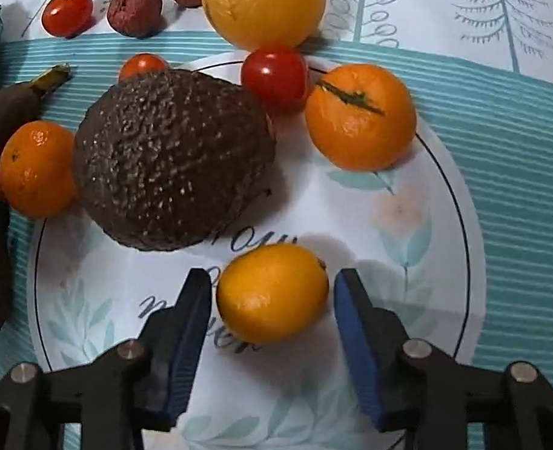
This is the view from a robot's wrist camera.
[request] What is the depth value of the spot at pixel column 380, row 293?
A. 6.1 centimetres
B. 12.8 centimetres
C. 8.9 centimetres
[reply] B. 12.8 centimetres
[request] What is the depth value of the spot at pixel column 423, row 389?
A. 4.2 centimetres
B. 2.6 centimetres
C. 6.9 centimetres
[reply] C. 6.9 centimetres
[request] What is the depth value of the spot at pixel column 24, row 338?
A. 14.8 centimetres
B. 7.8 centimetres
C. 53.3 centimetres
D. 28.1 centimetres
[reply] A. 14.8 centimetres
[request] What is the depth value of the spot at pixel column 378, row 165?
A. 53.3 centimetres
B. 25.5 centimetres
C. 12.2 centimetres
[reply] C. 12.2 centimetres
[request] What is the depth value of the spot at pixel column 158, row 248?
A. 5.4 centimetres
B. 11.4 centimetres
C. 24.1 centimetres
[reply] B. 11.4 centimetres
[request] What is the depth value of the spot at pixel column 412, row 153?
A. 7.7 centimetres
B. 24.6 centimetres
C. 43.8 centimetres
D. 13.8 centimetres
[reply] D. 13.8 centimetres
